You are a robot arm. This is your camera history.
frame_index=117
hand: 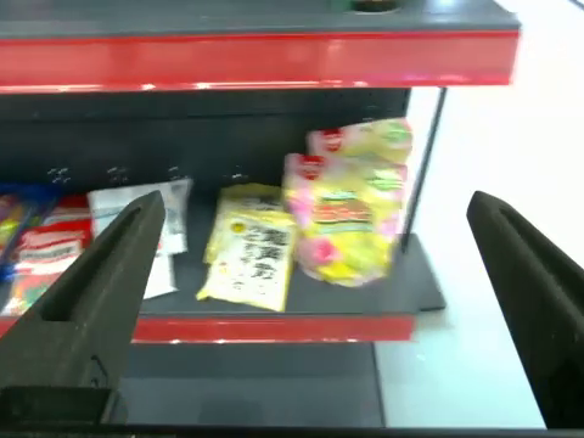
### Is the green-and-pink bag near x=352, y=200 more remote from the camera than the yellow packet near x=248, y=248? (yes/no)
No

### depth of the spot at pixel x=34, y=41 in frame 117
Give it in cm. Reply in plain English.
The camera sees the spot at pixel x=34, y=41 in frame 117 at a depth of 30.3 centimetres.

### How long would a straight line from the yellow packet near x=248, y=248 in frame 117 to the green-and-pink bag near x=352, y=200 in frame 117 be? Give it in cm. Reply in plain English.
The estimated distance from the green-and-pink bag near x=352, y=200 in frame 117 to the yellow packet near x=248, y=248 in frame 117 is 20.4 centimetres.

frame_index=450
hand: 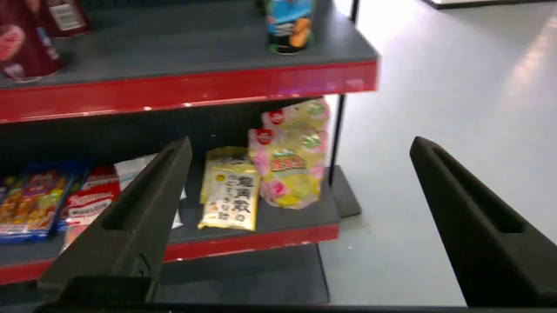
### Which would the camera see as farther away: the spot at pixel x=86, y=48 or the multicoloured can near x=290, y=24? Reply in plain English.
When the spot at pixel x=86, y=48 and the multicoloured can near x=290, y=24 are compared by camera distance, the farther is the spot at pixel x=86, y=48.

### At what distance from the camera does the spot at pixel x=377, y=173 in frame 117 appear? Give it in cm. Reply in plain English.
The spot at pixel x=377, y=173 in frame 117 appears at a camera distance of 55.3 centimetres.

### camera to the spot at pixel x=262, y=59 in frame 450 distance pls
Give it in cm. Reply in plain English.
From the lens, the spot at pixel x=262, y=59 in frame 450 is about 37.9 centimetres away.

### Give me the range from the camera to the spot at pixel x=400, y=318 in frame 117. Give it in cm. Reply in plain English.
The spot at pixel x=400, y=318 in frame 117 has a depth from the camera of 61.0 centimetres.

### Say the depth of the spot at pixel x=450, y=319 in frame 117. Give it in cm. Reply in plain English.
The depth of the spot at pixel x=450, y=319 in frame 117 is 121.4 centimetres.

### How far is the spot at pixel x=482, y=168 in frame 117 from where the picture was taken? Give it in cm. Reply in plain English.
The camera's distance to the spot at pixel x=482, y=168 in frame 117 comes out to 174.9 centimetres.

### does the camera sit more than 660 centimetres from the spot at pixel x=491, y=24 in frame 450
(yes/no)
No

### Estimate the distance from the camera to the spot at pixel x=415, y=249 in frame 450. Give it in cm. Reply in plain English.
In camera coordinates, the spot at pixel x=415, y=249 in frame 450 has a depth of 123.0 centimetres.

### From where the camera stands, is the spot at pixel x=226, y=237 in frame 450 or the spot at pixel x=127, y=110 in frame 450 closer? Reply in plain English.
Out of the spot at pixel x=226, y=237 in frame 450 and the spot at pixel x=127, y=110 in frame 450, closest to the camera is the spot at pixel x=127, y=110 in frame 450.

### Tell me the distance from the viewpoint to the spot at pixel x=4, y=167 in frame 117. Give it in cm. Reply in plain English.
Relative to the camera, the spot at pixel x=4, y=167 in frame 117 sits at a depth of 77.5 centimetres.

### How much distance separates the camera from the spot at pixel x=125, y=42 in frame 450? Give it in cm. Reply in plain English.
The estimated depth of the spot at pixel x=125, y=42 in frame 450 from the camera is 44.1 centimetres.

